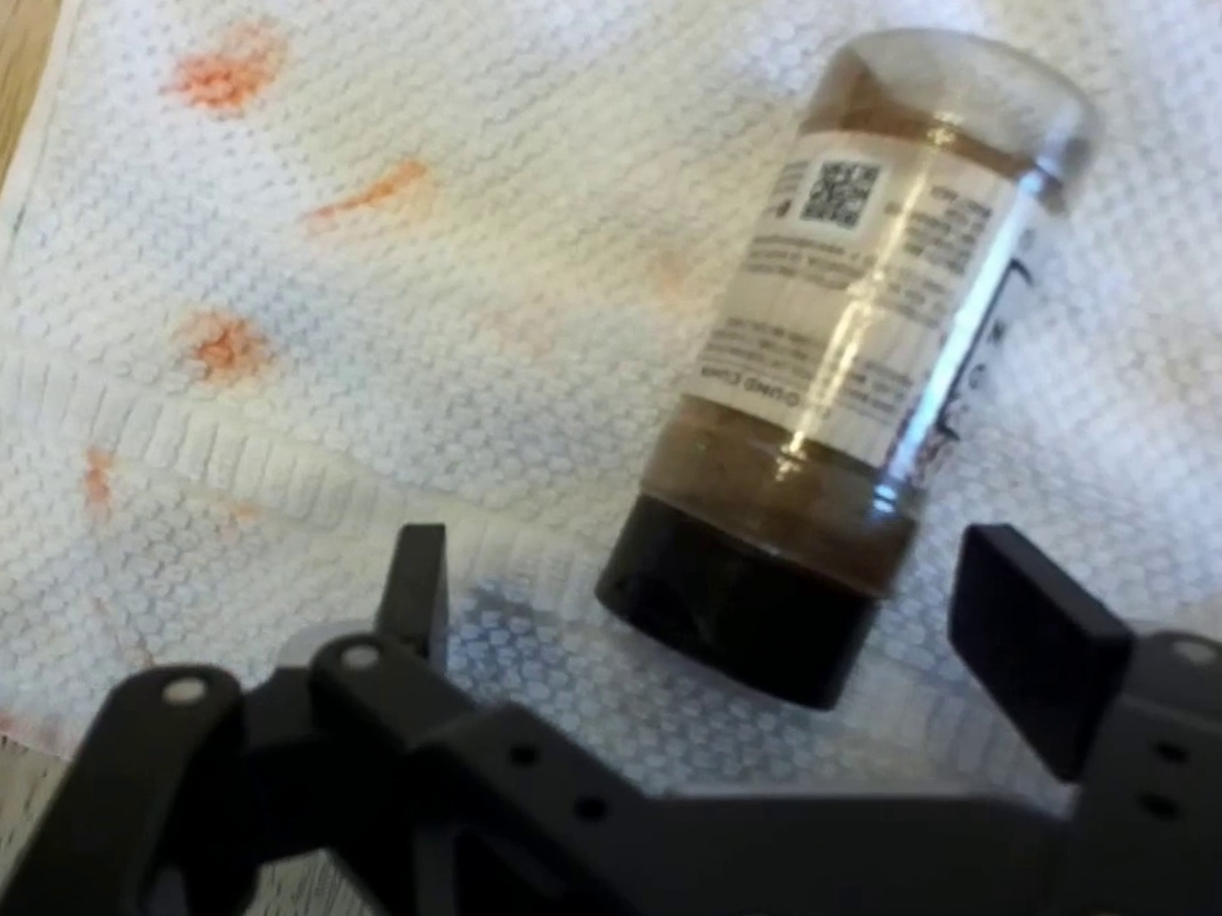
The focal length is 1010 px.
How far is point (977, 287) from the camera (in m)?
0.148
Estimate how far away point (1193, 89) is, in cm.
18.6
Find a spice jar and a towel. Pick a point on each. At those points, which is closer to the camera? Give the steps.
Spice jar: at (890, 270), depth ≈ 14.8 cm
Towel: at (397, 165), depth ≈ 19.4 cm
Depths: 14.8 < 19.4
Closer: spice jar
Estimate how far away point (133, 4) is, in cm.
19.7
